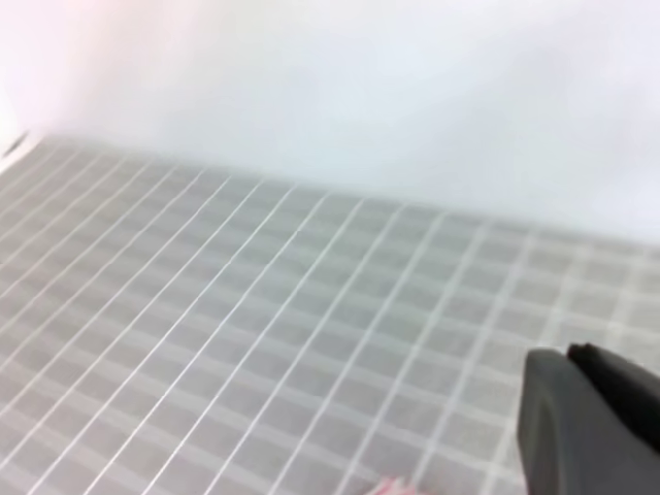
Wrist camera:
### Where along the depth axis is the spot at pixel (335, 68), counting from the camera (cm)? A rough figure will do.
59 cm.

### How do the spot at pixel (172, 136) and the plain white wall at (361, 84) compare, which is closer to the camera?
The plain white wall at (361, 84).

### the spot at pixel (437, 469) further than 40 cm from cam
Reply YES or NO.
YES.

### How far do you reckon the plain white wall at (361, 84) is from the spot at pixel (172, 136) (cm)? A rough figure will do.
28 cm.

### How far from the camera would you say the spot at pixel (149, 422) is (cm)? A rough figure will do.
57 cm.

